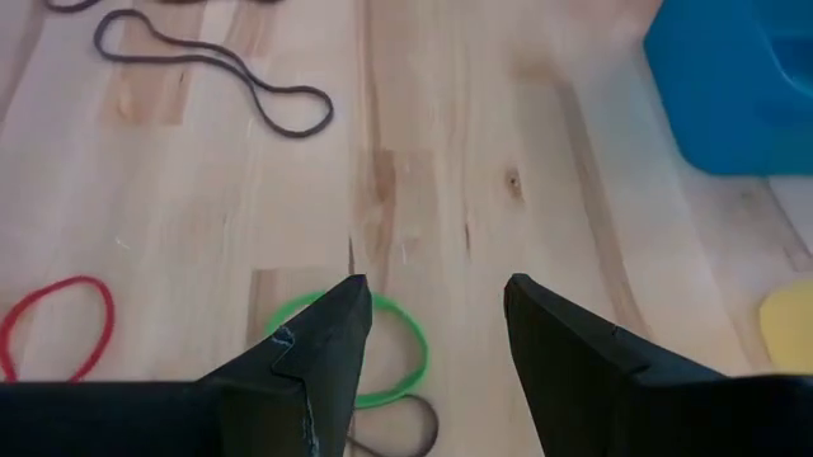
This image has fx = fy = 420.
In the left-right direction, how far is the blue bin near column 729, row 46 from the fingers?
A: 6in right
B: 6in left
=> A
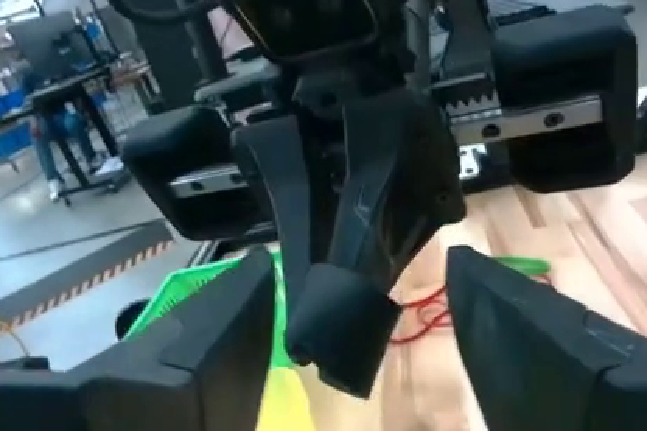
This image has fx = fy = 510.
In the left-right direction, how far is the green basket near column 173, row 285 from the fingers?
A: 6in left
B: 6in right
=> A
